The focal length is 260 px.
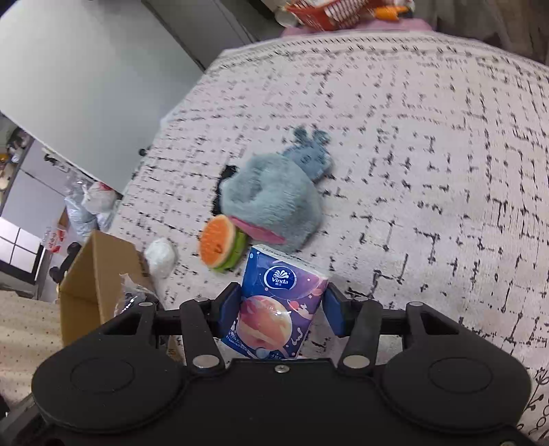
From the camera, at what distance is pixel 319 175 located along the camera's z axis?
24.7 cm

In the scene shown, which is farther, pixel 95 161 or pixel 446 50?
pixel 95 161

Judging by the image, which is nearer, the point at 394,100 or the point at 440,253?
the point at 440,253

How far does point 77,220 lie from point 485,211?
174.3 centimetres

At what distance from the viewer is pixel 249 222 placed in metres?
0.204

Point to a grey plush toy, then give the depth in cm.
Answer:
(275, 202), 19.9 cm

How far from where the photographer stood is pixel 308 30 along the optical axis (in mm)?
432

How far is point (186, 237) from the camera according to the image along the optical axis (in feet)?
1.037

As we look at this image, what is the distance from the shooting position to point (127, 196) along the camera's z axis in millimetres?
424

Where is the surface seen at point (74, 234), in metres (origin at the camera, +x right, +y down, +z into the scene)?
(-1.687, 0.067, 1.578)

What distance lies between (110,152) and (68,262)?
2.026 feet

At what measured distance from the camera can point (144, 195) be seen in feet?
1.299

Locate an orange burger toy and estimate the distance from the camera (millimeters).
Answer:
[221,244], 244 millimeters

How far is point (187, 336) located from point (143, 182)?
1.413 feet

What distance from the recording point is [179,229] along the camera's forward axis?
0.328 m

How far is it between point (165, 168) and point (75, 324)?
0.303 metres

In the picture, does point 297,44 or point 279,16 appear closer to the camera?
point 297,44

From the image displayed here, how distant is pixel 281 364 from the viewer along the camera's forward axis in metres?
0.057

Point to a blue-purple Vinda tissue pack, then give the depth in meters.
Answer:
(278,302), 0.127 meters

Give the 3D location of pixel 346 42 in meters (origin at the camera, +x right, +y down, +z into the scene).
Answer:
(0.102, -0.293, 0.323)
